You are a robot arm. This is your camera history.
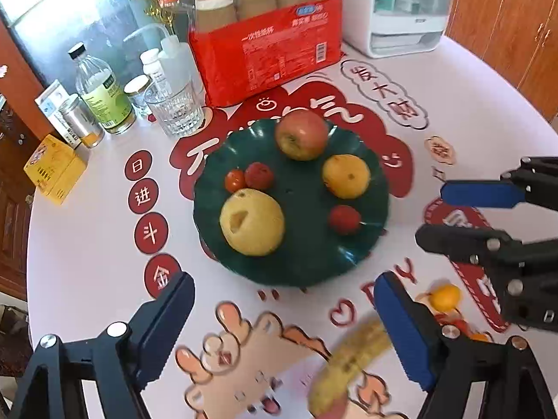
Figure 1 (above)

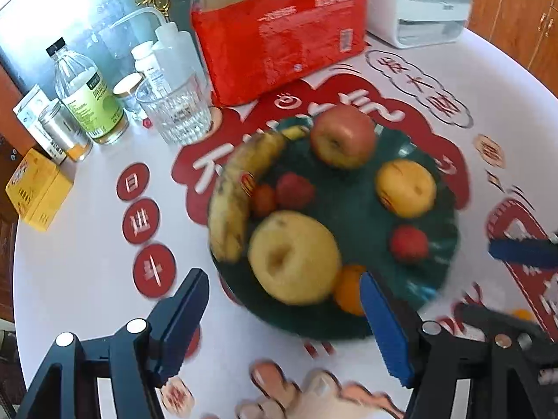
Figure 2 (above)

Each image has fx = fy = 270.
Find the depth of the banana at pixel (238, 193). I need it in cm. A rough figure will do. 23 centimeters
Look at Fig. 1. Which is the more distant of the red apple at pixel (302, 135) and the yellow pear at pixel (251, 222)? the red apple
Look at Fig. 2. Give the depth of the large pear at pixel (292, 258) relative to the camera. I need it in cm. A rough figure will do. 18 centimeters
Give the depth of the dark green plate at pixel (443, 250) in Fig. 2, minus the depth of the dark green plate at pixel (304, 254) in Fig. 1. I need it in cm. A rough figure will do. -9 centimeters
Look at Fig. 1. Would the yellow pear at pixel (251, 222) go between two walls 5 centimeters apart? no
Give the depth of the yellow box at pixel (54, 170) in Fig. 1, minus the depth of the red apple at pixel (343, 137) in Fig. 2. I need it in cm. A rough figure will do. 12 centimeters
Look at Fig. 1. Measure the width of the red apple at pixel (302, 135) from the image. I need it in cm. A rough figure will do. 7 centimeters
